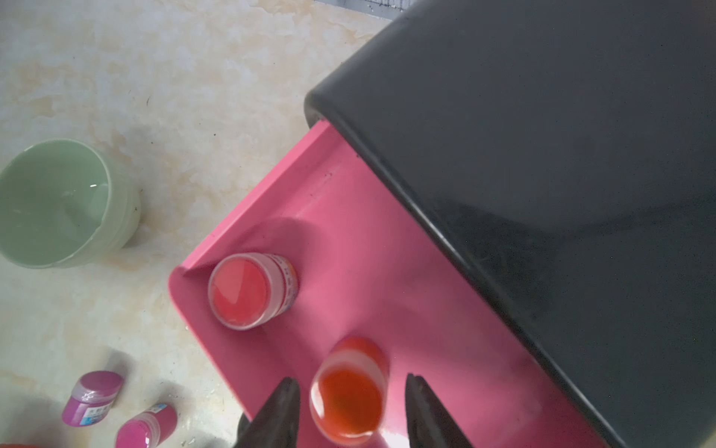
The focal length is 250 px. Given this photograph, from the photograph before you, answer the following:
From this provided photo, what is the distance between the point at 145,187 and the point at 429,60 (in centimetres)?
33.4

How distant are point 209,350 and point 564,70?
0.182m

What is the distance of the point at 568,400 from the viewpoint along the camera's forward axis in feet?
0.273

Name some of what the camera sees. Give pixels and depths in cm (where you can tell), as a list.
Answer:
- red can (248, 290): 11.4 cm
- orange can (349, 400)
- drawer (349, 232): 14.8 cm

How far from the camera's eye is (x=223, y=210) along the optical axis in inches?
11.24

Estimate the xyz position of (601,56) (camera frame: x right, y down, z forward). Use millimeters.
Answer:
(98, -66, 99)

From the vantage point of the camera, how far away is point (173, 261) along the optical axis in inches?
11.00

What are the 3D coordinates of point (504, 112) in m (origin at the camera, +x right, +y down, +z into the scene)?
(0.059, -0.045, 0.097)

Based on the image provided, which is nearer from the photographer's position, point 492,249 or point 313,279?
point 492,249

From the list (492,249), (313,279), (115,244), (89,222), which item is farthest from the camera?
(89,222)

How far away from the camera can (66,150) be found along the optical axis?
0.243 meters

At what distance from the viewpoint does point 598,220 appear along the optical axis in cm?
8.9

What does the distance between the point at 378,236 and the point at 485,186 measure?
66 mm

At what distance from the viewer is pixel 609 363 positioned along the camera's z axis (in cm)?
8.1

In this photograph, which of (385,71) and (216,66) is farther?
(216,66)

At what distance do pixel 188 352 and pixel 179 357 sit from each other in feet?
0.035

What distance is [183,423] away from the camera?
0.256m

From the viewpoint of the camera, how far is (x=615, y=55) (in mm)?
99
